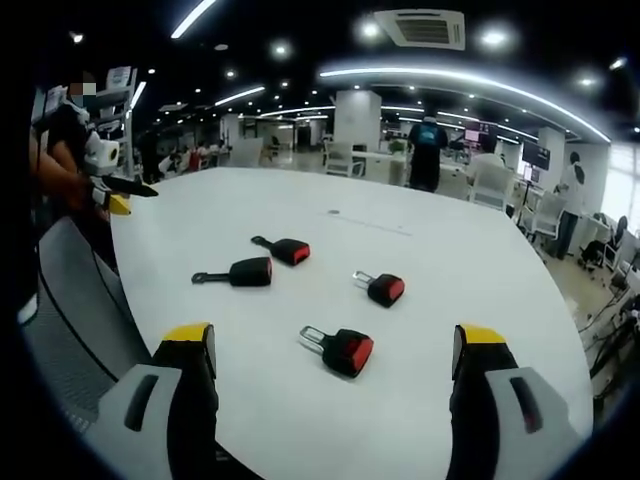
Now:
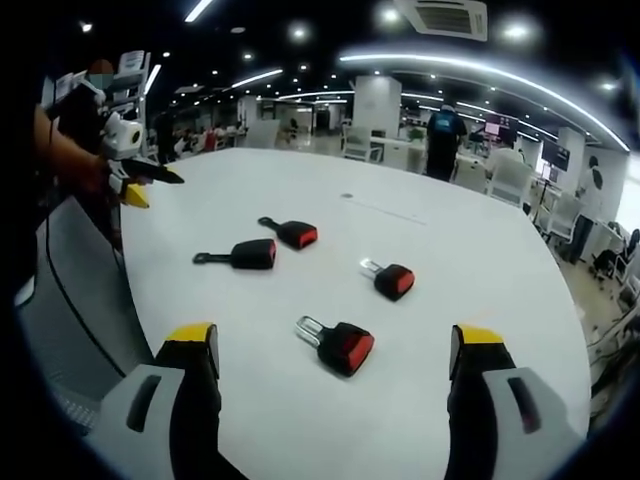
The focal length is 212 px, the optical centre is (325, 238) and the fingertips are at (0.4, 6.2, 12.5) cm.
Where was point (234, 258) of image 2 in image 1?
[232, 276]
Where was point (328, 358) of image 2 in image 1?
[332, 362]
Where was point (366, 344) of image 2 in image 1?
[367, 347]
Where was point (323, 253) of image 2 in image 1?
[316, 268]
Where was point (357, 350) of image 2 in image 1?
[359, 353]
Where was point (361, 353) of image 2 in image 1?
[363, 355]
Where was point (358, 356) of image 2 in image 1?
[360, 358]
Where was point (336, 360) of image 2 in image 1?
[341, 362]
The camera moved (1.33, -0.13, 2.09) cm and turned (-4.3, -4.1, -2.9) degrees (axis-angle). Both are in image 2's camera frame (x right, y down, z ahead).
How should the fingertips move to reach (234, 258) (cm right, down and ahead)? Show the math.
In image 1: (232, 276)
Lens distortion: too large to triangulate
Depth: about 32.3 cm
Right of the camera: about -15.0 cm
Down from the camera: about 3.4 cm
Offset = (right, down, depth) - fingertips = (-15.0, 3.4, 32.3) - (0.4, 6.2, 12.5) = (-15.4, -2.8, 19.8) cm
Is that point where the fingertips would close? no
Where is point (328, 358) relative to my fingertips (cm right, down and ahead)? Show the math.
In image 1: (332, 362)
Lens distortion: too large to triangulate
Depth: about 19.1 cm
Right of the camera: about 0.3 cm
Down from the camera: about 12.3 cm
Offset = (right, down, depth) - fingertips = (0.3, 12.3, 19.1) - (0.4, 6.2, 12.5) = (-0.1, 6.1, 6.6) cm
Is that point where the fingertips would close? no
